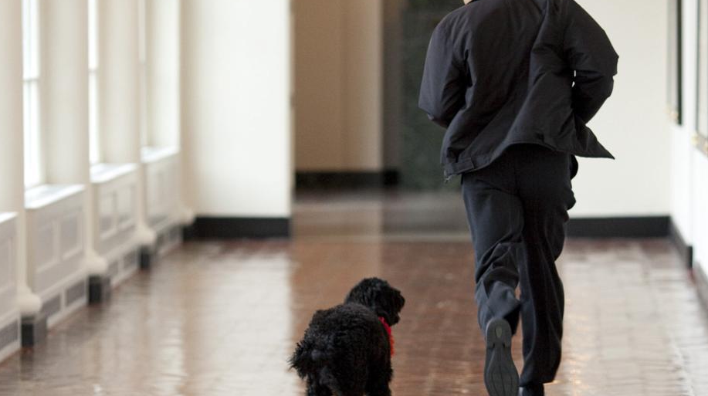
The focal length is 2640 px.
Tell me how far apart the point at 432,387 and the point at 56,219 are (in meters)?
3.82

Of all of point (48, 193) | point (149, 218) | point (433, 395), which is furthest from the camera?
point (149, 218)

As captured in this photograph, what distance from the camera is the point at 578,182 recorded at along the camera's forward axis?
22.1m

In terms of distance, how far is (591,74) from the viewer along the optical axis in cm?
920

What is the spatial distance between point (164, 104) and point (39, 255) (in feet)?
23.2

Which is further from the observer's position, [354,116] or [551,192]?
[354,116]

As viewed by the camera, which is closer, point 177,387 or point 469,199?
point 469,199

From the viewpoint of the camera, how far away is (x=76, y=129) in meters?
15.8

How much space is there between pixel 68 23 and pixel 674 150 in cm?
689

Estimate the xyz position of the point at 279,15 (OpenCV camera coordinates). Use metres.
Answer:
(-0.62, -1.52, 21.89)

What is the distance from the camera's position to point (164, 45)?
70.0ft

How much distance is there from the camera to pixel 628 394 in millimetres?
11571

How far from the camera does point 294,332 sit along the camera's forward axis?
1457cm

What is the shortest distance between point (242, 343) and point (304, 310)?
6.36ft

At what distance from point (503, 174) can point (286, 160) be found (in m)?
13.0

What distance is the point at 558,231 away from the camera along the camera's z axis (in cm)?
938

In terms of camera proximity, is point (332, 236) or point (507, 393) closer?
point (507, 393)

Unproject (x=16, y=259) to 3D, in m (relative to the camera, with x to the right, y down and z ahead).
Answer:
(-1.74, 0.32, 13.64)

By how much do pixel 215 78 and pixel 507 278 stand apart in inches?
518

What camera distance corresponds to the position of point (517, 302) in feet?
28.5

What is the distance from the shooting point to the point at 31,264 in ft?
46.7

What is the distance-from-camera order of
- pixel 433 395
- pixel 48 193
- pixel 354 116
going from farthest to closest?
1. pixel 354 116
2. pixel 48 193
3. pixel 433 395

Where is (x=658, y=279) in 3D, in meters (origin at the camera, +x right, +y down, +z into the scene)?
(2.07, 0.55, 17.89)
